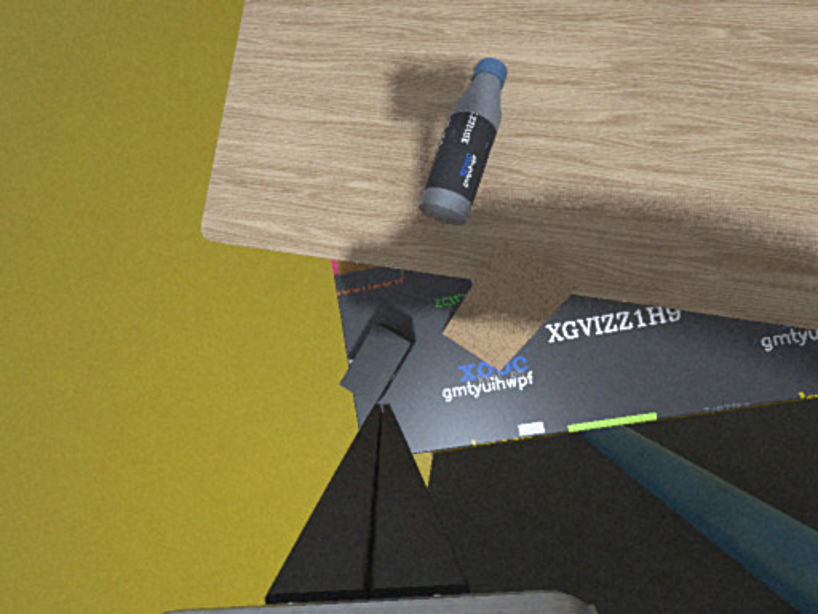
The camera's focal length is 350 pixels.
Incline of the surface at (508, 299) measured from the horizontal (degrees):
44 deg
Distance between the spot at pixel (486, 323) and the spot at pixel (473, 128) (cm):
17.1 centimeters
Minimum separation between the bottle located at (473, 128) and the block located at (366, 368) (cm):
11.4 centimeters
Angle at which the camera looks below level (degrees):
82 deg
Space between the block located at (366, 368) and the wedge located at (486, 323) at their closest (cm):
2.7 centimeters
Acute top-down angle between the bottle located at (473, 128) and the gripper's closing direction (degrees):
69 deg
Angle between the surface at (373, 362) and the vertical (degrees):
90 deg
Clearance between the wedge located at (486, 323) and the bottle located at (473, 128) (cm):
3.9 centimeters
